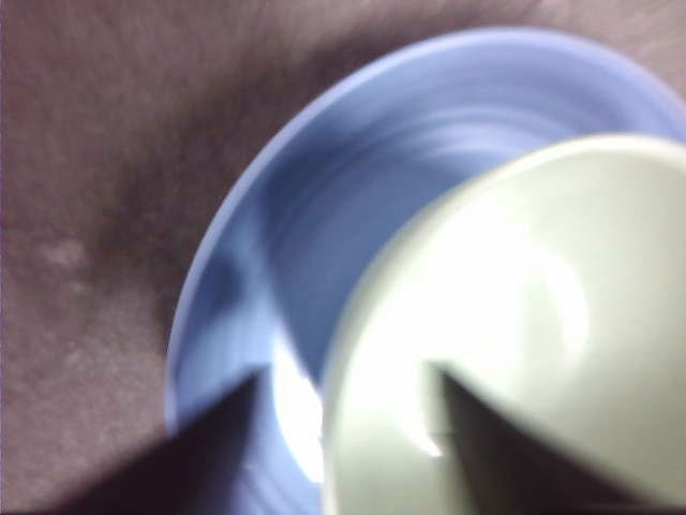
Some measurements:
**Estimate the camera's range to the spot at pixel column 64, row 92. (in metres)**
0.133 metres

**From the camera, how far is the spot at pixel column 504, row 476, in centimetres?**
7.4 centimetres

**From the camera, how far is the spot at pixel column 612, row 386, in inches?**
6.6 inches

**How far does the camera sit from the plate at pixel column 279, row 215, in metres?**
0.139 metres

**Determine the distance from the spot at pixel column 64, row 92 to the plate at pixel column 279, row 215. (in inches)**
2.6 inches

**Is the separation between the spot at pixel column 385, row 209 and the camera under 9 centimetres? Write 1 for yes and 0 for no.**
0

